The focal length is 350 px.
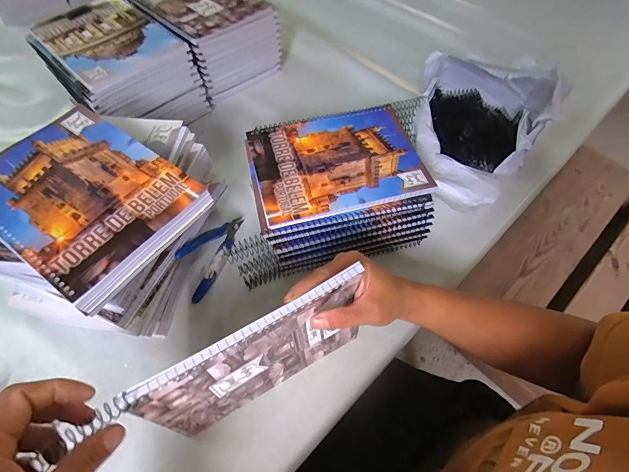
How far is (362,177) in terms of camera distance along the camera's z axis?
1.326 feet

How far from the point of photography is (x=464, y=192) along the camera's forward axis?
0.47 m

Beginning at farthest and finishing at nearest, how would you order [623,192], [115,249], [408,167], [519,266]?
1. [623,192]
2. [519,266]
3. [408,167]
4. [115,249]

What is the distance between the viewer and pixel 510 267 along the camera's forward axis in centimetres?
114.9

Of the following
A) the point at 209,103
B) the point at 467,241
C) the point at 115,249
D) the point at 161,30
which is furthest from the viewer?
the point at 209,103

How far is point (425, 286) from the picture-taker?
13.60 inches

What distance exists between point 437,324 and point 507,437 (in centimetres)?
10.3

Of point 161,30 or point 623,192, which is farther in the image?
point 623,192

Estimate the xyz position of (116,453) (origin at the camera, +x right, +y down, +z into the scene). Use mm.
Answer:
(-191, 211, 336)

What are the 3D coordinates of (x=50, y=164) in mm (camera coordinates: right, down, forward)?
(-261, -70, 343)

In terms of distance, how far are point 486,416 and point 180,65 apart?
0.63 m

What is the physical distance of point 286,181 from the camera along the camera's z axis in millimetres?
402

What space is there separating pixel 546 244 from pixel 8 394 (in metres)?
1.32

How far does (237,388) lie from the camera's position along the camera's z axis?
0.32 m

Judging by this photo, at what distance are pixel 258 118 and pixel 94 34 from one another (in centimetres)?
25.5

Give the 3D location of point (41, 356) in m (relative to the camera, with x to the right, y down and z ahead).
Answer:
(-0.301, 0.133, 0.384)

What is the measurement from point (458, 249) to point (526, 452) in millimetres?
250

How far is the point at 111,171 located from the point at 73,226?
0.219ft

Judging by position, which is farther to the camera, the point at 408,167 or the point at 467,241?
the point at 467,241

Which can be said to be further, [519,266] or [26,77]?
[519,266]

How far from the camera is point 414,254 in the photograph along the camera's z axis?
448 millimetres

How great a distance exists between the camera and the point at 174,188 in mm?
333

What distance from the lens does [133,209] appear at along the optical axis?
319 millimetres
